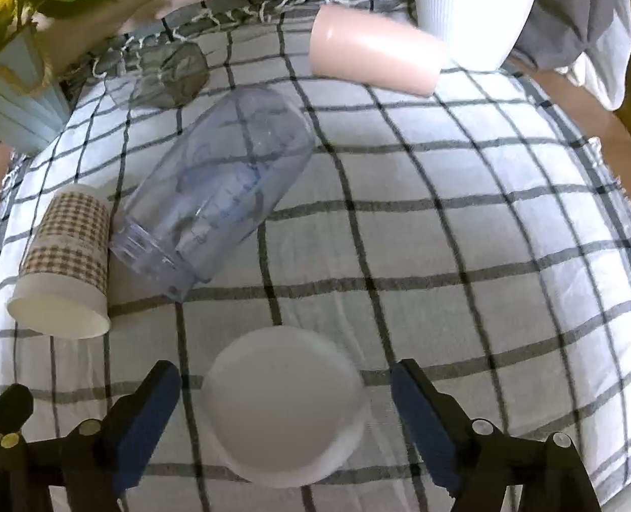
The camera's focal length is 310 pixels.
**Which object, the surface at (405, 162) or the surface at (432, 335), has more distance to the camera?**
The surface at (405, 162).

**whats closer to the camera the surface at (160, 136) or the surface at (407, 212)**
Should be the surface at (407, 212).

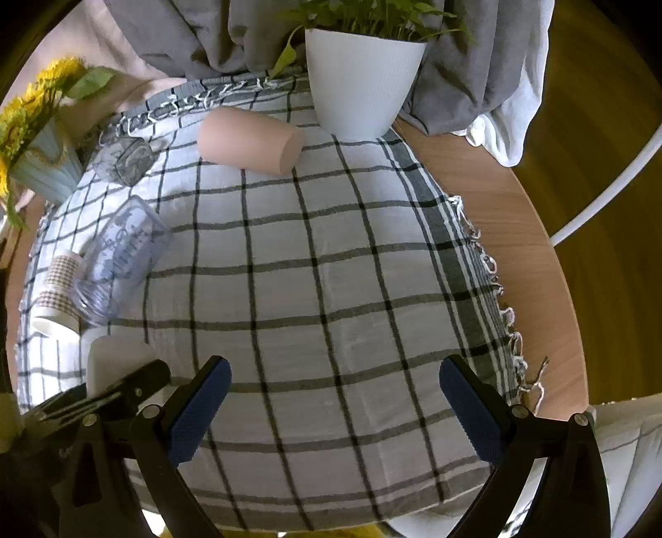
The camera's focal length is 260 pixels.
**Which object, the surface at (157, 177) or the surface at (417, 109), has more distance to the camera?**
The surface at (417, 109).

**whats closer to the camera the surface at (464, 137) or the surface at (306, 387)**
Should be the surface at (306, 387).

